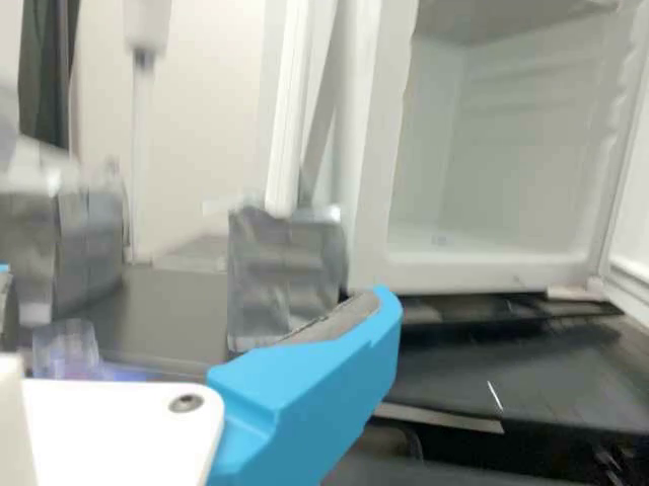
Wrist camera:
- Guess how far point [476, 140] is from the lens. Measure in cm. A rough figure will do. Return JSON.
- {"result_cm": 65}
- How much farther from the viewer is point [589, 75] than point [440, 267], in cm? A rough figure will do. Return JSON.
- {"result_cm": 8}
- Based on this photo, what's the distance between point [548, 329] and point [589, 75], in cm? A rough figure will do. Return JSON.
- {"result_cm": 29}
